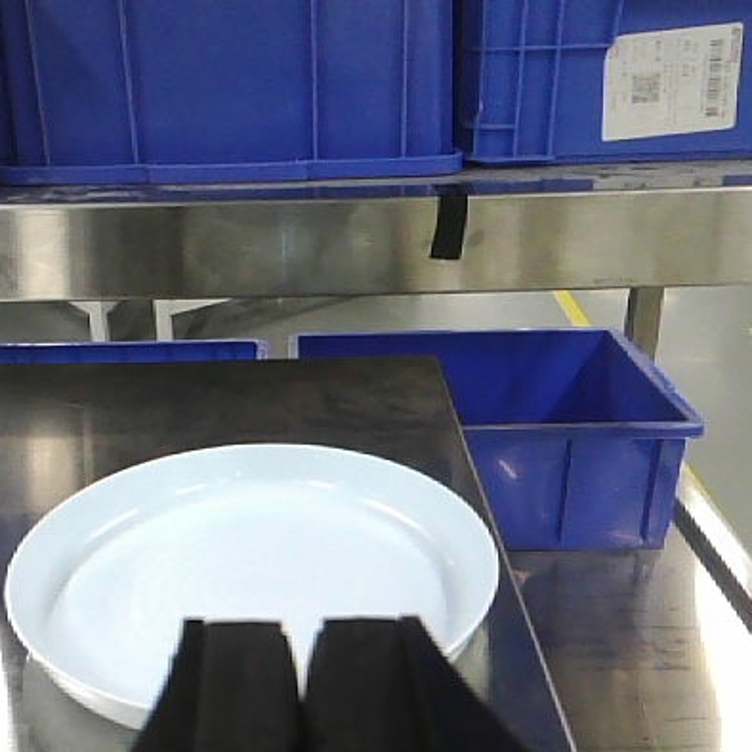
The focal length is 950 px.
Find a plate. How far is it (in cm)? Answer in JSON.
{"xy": [300, 535], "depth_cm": 40.8}
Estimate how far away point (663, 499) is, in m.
1.044
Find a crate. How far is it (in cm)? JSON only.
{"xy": [562, 481], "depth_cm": 103.0}
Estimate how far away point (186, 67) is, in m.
0.678
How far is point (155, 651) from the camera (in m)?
0.347
